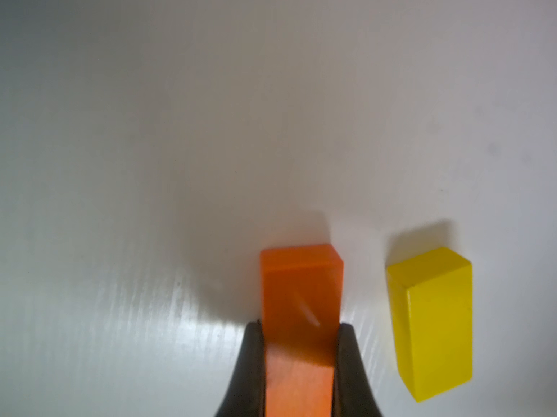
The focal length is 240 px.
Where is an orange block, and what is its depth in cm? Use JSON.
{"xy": [303, 270], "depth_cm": 7.8}
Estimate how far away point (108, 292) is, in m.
0.081
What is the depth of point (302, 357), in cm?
8.5
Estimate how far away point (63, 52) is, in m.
0.062
